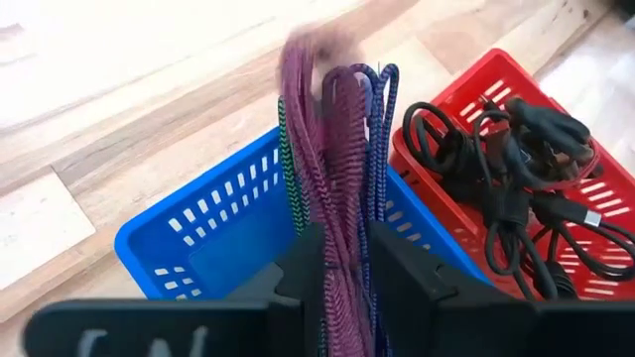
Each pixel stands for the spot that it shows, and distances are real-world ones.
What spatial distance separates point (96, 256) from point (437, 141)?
7.52 inches

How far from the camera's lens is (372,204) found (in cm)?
13.4

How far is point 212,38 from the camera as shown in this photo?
223 millimetres

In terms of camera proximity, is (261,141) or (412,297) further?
(261,141)

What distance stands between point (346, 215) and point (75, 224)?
5.68 inches

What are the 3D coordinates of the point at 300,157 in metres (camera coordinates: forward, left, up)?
(0.135, 0.008, 0.010)

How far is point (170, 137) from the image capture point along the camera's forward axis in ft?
0.636

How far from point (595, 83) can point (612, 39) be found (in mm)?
77

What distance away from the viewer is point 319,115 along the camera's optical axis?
13.7 centimetres

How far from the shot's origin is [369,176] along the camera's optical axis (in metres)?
0.133

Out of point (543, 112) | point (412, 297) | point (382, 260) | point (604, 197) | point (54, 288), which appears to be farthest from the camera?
point (604, 197)

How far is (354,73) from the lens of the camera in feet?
0.437

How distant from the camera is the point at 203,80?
0.692 feet

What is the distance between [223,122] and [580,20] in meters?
0.386

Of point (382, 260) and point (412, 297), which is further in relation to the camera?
point (382, 260)

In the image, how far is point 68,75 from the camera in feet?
0.626

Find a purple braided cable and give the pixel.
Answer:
[332, 170]

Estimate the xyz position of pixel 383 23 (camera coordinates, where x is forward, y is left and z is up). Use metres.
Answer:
(0.267, -0.053, 0.132)
